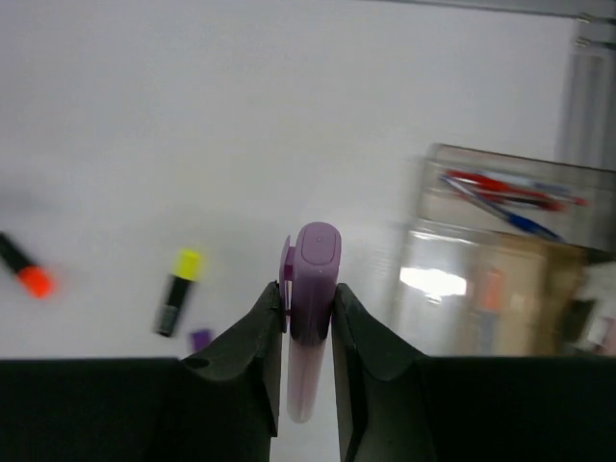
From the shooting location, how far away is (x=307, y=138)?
44.9cm

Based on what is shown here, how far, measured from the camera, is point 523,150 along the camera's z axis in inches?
16.57

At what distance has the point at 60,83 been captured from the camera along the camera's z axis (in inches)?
19.37

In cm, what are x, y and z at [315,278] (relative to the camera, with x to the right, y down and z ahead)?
(0.0, 1.4, 12.0)

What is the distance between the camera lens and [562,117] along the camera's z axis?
420 millimetres

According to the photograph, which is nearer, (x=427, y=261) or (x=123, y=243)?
(x=427, y=261)

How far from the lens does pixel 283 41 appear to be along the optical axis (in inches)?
18.22

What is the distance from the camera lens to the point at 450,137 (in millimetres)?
431

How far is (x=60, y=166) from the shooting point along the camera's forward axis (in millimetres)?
482

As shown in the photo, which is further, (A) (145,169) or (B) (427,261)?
(A) (145,169)

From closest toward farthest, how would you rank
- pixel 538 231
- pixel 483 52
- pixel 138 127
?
pixel 538 231, pixel 483 52, pixel 138 127

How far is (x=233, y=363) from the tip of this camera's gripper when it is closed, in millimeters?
76

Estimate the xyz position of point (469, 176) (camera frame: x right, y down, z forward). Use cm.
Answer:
(17.0, -6.5, 41.7)

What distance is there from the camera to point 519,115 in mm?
425

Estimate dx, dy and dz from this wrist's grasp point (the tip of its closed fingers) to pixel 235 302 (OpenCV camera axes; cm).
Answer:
(-9.0, 5.7, 29.4)

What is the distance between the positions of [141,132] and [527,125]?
1.514ft

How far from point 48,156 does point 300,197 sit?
336mm

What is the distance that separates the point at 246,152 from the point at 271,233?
0.103 metres

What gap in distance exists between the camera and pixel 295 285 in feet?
0.411

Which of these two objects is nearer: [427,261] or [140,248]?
[427,261]

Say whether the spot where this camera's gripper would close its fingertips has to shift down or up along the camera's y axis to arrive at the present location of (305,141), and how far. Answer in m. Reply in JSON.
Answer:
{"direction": "up", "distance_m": 0.133}

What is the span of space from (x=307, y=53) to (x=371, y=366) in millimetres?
459

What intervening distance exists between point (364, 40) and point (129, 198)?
345 mm

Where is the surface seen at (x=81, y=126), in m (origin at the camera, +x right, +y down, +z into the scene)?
(-0.301, -0.141, 0.483)

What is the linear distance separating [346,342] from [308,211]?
35.7cm

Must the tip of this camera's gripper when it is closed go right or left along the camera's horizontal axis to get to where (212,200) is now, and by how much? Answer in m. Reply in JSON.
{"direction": "left", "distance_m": 0.121}

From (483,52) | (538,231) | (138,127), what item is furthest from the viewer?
(138,127)
